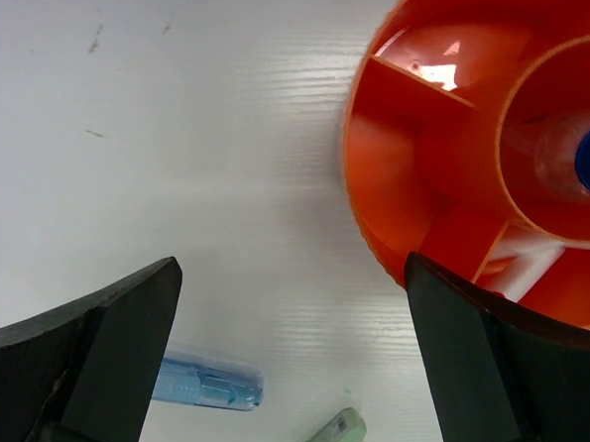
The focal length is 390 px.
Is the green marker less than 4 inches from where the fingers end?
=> No.
